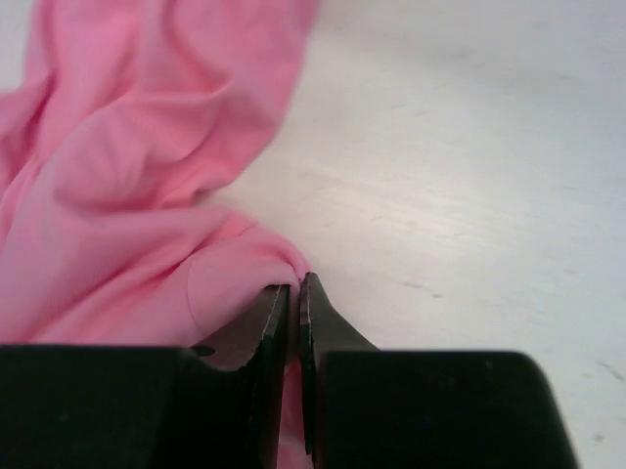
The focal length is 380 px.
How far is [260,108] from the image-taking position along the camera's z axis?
0.649 feet

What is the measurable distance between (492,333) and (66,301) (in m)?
0.217

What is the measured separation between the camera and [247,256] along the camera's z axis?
0.576 feet

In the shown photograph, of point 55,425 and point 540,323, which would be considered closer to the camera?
point 55,425

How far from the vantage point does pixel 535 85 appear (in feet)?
0.680

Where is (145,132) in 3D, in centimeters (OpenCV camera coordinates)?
(-8.0, -5.2, 18.2)

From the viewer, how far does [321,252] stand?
20.6 centimetres

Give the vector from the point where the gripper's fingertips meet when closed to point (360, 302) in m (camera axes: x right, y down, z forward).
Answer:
(0.032, 0.017, 0.056)

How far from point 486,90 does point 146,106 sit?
17.7cm

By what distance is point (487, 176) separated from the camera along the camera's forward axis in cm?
20.6

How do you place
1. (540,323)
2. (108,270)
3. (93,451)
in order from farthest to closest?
(540,323) → (108,270) → (93,451)

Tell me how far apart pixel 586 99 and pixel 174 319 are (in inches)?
9.64

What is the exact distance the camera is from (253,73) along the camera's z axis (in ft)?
0.645

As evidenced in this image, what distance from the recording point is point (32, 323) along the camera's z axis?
0.589ft

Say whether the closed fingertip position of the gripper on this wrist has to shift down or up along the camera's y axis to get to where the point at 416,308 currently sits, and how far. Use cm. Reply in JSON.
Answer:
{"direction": "down", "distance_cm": 2.0}

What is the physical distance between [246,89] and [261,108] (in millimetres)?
12

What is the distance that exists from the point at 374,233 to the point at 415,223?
0.075 feet

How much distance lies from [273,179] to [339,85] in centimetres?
6.3

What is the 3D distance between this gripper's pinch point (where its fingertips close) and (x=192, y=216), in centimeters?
7.3

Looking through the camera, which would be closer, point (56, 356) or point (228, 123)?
point (56, 356)

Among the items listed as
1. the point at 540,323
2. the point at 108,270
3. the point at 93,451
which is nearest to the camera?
the point at 93,451

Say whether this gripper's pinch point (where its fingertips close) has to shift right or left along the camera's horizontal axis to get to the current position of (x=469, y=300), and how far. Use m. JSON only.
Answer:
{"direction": "right", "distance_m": 0.090}

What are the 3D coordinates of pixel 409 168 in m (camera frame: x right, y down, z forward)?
(0.052, -0.039, 0.207)

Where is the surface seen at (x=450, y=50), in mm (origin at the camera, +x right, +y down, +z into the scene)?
(75, -104, 208)

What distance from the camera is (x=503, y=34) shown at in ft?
0.682

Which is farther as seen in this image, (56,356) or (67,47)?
(67,47)

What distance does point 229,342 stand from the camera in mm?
83
